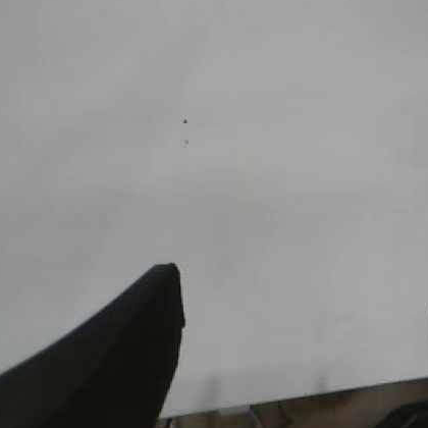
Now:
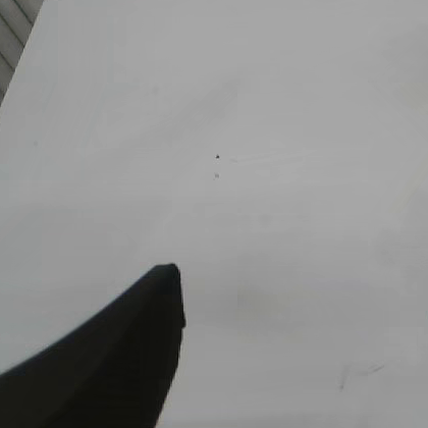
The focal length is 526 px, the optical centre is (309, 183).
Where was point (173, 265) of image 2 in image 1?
on the gripper
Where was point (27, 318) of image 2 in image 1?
[19, 299]
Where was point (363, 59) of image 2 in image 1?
[322, 2]
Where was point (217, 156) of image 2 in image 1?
[184, 121]
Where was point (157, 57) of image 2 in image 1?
[107, 12]
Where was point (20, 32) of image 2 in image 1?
out of view
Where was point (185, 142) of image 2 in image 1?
[149, 107]
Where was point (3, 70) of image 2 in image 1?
out of view
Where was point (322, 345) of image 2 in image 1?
[301, 301]
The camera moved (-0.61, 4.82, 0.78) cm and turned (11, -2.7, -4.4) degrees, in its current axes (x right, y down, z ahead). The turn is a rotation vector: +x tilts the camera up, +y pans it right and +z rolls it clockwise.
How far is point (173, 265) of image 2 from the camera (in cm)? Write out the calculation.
In image 1: it moves with the camera, so can't triangulate
Estimated depth ~ 11.9 cm
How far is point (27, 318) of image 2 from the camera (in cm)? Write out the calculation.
In image 1: (19, 299)
Lens distortion: small
Without the rotation = (19, 299) rotated by (-11, 2.7, 4.4) degrees = (23, 383)
Shift in y = 383 - 318 = 65 px
Pixels from centre = 383 - 183 = 200 px
Depth = (focal length * move down - pixels from centre * move ahead) / shift = (526 * 4.82 - 200 * 0.78) / 65 = (2535.32 - 156) / 65 = 2379.32 / 65 = 36.6 cm
